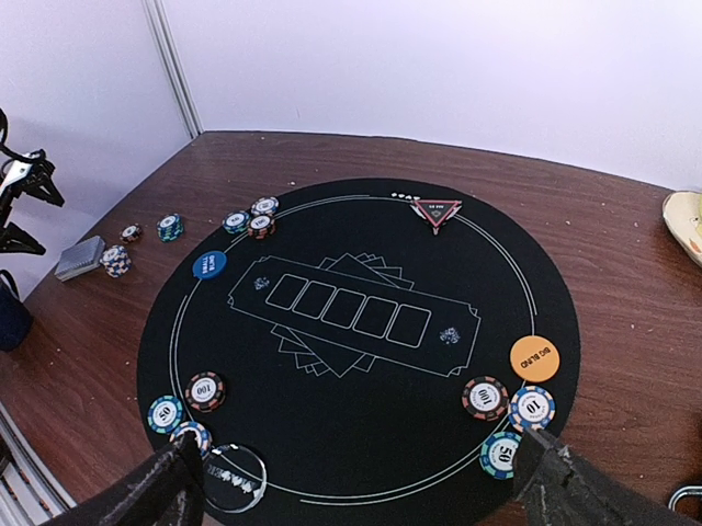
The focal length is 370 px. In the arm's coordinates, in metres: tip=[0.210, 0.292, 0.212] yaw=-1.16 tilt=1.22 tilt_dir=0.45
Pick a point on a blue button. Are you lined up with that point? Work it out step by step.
Blue button: pixel (211, 263)
Going straight down, the gripper lands at: (397, 524)
Gap right in the image ≈ -0.216 m
Gap up in the image ≈ 0.299 m
Image right, in the arm's axes = (cos(yaw), sin(yaw)) = (cos(-1.16), sin(-1.16)) = (0.399, -0.917)
Image up, in the arm's axes = (-sin(yaw), cos(yaw)) = (0.917, 0.399)
Move = gap right × image right + gap up × image up = -0.216 × (0.399, -0.917) + 0.299 × (0.917, 0.399) = (0.188, 0.317) m
Goal = tip + move = (0.210, 0.292) + (0.188, 0.317) = (0.398, 0.609) m
Distance to move = √(0.188² + 0.317²) = 0.369 m
Lined up (within 0.02 m)? 0.369 ≥ 0.02, so no
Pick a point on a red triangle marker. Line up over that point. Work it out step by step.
Red triangle marker: pixel (437, 213)
Going straight down, the gripper lands at: (397, 524)
Gap right in the image ≈ 0.076 m
Gap up in the image ≈ 0.347 m
Image right, in the arm's axes = (cos(yaw), sin(yaw)) = (cos(-1.16), sin(-1.16)) = (0.399, -0.917)
Image up, in the arm's axes = (-sin(yaw), cos(yaw)) = (0.917, 0.399)
Move = gap right × image right + gap up × image up = 0.076 × (0.399, -0.917) + 0.347 × (0.917, 0.399) = (0.349, 0.069) m
Goal = tip + move = (0.210, 0.292) + (0.349, 0.069) = (0.559, 0.361) m
Distance to move = √(0.349² + 0.069²) = 0.356 m
Already lined up (within 0.02 m)? 0.356 ≥ 0.02, so no
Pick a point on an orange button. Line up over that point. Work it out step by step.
Orange button: pixel (534, 356)
Going straight down, the gripper lands at: (397, 524)
Gap right in the image ≈ 0.137 m
Gap up in the image ≈ 0.134 m
Image right, in the arm's axes = (cos(yaw), sin(yaw)) = (cos(-1.16), sin(-1.16)) = (0.399, -0.917)
Image up, in the arm's axes = (-sin(yaw), cos(yaw)) = (0.917, 0.399)
Move = gap right × image right + gap up × image up = 0.137 × (0.399, -0.917) + 0.134 × (0.917, 0.399) = (0.178, -0.072) m
Goal = tip + move = (0.210, 0.292) + (0.178, -0.072) = (0.388, 0.220) m
Distance to move = √(0.178² + (-0.072)²) = 0.192 m
Already lined up (within 0.02 m)? 0.192 ≥ 0.02, so no
